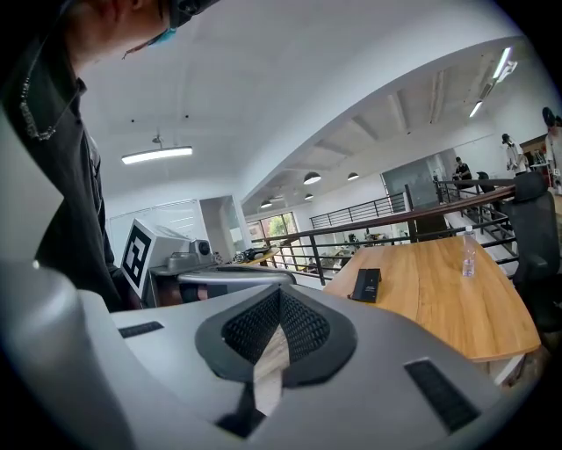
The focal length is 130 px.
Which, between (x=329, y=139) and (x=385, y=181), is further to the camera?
(x=385, y=181)

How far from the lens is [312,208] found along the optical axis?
886.9cm

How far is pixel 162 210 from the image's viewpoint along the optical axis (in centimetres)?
237.8

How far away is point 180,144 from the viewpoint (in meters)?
2.28

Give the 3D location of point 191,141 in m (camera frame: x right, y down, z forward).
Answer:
(-2.007, -1.811, 2.368)

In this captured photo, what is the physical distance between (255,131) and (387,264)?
297.7cm

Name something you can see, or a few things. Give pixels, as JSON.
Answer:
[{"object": "table", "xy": [439, 299]}, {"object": "clear bottle", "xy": [469, 256]}]

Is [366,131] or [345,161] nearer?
[366,131]

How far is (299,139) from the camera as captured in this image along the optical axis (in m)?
1.59

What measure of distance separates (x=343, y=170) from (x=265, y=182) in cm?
552.0

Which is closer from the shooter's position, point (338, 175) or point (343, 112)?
point (343, 112)

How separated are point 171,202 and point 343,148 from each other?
6.28 m

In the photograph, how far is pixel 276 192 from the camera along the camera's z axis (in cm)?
679.1

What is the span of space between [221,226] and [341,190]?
6437 mm

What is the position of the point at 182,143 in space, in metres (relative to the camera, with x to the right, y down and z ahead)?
(-2.210, -1.742, 2.293)

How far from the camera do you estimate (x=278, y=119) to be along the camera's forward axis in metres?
1.82

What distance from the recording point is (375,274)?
1.900 ft

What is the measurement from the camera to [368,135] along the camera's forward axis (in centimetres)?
418.5
